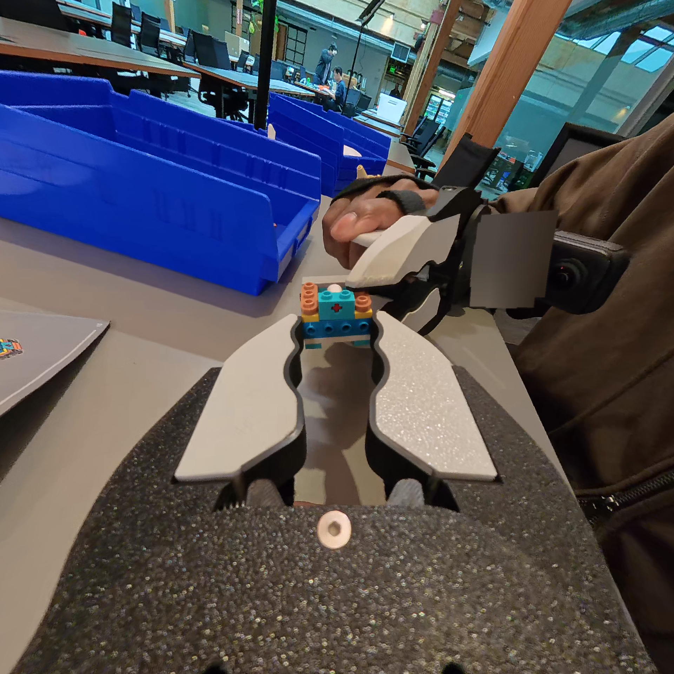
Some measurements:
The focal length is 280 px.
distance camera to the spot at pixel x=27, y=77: 274 millimeters
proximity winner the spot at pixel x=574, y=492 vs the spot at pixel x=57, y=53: the spot at pixel x=574, y=492
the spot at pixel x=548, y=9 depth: 1126 millimeters
